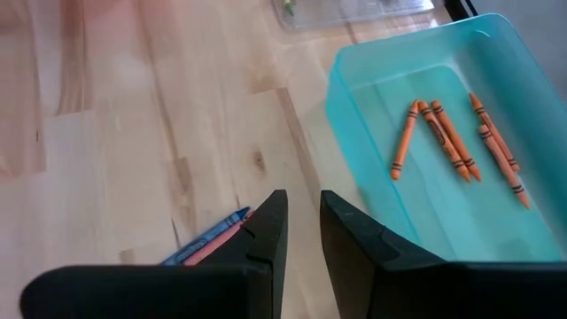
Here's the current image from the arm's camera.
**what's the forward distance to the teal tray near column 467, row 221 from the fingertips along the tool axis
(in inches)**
5.4 in

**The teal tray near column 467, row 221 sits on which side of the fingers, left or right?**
right

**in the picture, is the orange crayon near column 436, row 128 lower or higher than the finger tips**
higher

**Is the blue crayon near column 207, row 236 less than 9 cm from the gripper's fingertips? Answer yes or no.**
no

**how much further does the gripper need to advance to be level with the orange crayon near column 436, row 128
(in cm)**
18.6 cm

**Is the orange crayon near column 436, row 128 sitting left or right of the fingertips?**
right

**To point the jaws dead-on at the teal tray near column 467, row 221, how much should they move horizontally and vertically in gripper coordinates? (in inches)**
6.5 in right / 3.7 in down

